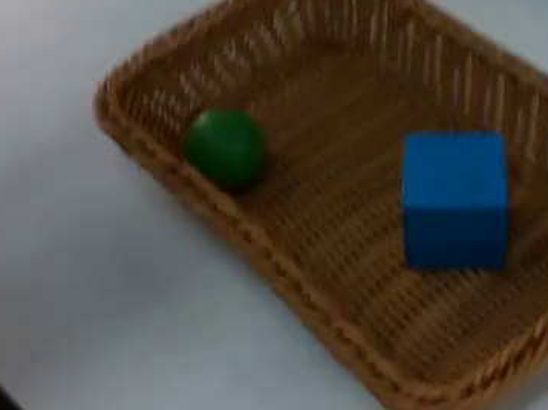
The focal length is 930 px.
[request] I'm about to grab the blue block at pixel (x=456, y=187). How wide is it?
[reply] Approx. 4.8 centimeters
